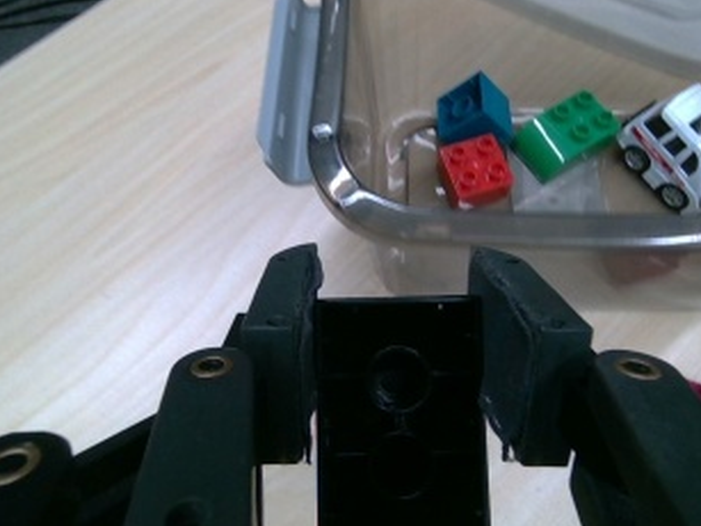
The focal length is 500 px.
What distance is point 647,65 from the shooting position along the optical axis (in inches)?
12.37

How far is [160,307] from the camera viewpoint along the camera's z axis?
27.6 centimetres

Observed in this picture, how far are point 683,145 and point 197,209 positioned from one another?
0.884 ft

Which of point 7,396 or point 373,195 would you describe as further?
point 7,396

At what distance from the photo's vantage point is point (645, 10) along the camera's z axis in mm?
321

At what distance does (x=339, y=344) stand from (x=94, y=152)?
0.291 metres

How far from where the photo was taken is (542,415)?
77mm

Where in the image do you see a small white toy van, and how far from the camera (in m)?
(693, 142), 0.245 m

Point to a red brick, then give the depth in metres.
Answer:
(478, 170), 0.269 metres

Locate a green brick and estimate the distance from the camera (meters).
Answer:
[567,131], 0.273 meters

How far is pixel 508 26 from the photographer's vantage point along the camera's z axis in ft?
1.097

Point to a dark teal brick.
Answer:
(473, 106)

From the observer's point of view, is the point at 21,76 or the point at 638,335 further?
the point at 21,76

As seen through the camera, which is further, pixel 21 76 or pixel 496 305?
pixel 21 76

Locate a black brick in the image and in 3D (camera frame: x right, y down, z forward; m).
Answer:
(405,410), at (0.010, 0.027, 0.092)

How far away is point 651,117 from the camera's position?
0.853 feet

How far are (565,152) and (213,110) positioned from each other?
21.7 cm

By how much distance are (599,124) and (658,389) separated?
9.64 inches

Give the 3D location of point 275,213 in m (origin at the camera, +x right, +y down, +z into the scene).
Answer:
(-0.044, -0.029, 0.293)

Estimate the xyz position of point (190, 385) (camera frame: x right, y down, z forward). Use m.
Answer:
(-0.022, 0.017, 0.068)

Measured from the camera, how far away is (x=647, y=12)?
320 mm

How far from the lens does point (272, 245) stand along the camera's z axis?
286 millimetres
